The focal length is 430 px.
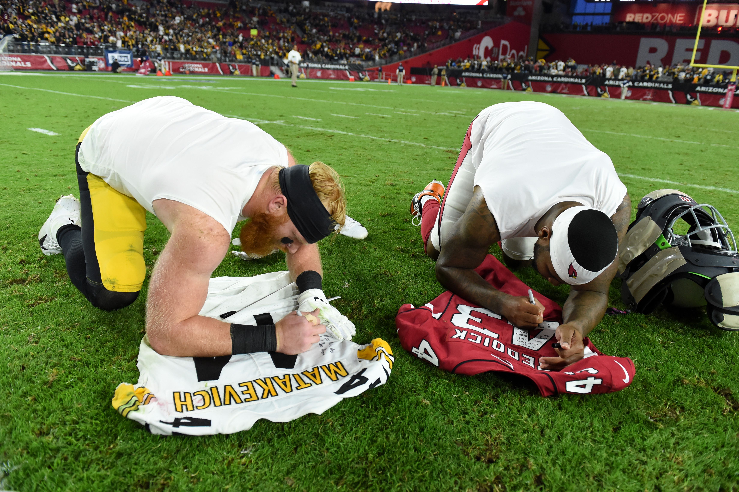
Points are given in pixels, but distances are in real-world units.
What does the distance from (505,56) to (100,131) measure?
4235 cm

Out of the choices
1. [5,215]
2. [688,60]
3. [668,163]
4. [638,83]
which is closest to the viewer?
[5,215]

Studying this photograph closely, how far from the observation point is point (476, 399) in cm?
194

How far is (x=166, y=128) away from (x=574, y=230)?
1937 millimetres

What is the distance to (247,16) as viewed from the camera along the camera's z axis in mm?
34156

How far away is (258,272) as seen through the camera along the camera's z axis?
3.10 m

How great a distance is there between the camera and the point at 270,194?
1.87 m

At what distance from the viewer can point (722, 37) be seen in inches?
1147

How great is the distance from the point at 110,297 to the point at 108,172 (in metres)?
0.71

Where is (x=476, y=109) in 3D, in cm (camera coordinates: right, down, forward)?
(343, -434, 1361)

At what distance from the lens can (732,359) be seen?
7.69 feet

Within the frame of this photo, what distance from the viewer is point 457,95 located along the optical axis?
18953 mm

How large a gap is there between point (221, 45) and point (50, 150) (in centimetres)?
2786

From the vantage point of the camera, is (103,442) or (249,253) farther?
(249,253)

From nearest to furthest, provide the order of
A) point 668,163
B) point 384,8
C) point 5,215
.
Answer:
point 5,215 → point 668,163 → point 384,8

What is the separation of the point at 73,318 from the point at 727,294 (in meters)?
3.67

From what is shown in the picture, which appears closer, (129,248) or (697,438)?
(697,438)

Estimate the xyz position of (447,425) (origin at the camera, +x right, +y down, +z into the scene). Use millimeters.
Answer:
(331, 757, 1806)

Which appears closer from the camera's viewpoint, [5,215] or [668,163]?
[5,215]

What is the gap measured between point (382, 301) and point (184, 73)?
25.8 meters

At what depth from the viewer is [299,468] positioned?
1.58m

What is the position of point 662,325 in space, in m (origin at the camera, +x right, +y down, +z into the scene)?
(1.83, 0.49, 2.66)

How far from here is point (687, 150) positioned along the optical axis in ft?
26.9
